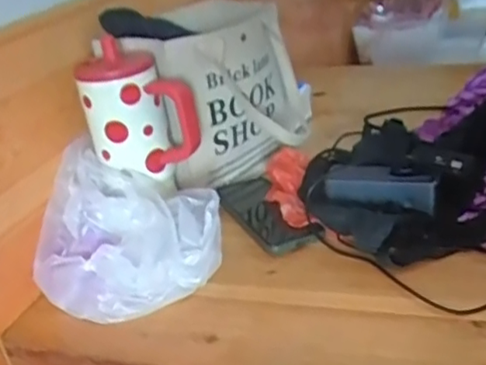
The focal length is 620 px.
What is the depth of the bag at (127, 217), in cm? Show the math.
Opposite edges: (35, 253), (222, 253)
True span ≈ 19.8 cm
Span in pixels = 222 - 35 = 187 px
Depth = focal length * true span / span in pixels = 620 * 19.8 / 187 = 65.6 cm
